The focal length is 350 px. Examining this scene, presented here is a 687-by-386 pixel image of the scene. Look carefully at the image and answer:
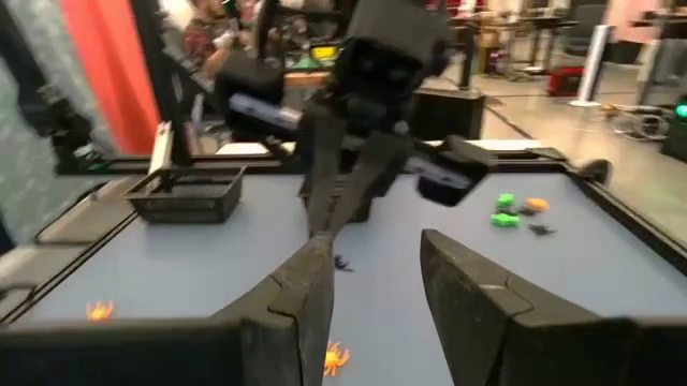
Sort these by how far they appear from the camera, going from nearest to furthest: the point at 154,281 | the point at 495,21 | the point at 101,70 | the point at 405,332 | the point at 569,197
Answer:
the point at 405,332 < the point at 154,281 < the point at 569,197 < the point at 101,70 < the point at 495,21

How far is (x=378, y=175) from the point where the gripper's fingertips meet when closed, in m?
0.107

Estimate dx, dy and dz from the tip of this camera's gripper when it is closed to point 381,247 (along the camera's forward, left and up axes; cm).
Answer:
(34.6, -4.0, -5.2)

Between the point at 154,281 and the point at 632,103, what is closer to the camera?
the point at 154,281

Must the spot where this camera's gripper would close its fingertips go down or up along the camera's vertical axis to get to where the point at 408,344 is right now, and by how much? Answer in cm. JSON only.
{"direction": "down", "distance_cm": 12.0}

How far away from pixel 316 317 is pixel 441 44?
0.181m

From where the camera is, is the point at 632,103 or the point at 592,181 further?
the point at 632,103

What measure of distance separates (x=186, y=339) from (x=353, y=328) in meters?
0.324

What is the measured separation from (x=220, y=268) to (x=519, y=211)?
42.7cm

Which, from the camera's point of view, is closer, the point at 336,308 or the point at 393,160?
the point at 393,160

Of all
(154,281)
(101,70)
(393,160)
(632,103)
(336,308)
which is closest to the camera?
(393,160)

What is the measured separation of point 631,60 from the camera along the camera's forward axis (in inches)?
157.87

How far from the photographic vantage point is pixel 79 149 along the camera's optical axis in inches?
27.93

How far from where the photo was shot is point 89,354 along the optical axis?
35 millimetres

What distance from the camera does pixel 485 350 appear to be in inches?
2.65

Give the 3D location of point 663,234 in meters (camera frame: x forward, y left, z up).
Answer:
(0.436, -0.404, -0.053)

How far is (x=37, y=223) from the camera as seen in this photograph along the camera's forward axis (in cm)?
201.9

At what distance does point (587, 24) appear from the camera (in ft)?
13.471

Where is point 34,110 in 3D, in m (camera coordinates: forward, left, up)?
(0.637, 0.566, 0.150)

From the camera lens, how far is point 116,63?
96.44 inches

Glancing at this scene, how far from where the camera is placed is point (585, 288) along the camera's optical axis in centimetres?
37.1

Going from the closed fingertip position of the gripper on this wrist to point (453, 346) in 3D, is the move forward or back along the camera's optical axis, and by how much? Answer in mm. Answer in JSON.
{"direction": "back", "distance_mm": 27}

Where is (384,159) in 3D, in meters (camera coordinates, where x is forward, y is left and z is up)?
(0.213, -0.026, 0.020)

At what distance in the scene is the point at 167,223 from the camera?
1.729ft

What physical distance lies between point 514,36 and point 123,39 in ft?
14.806

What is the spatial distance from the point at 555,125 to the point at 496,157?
3487mm

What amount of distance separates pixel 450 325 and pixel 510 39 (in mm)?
5480
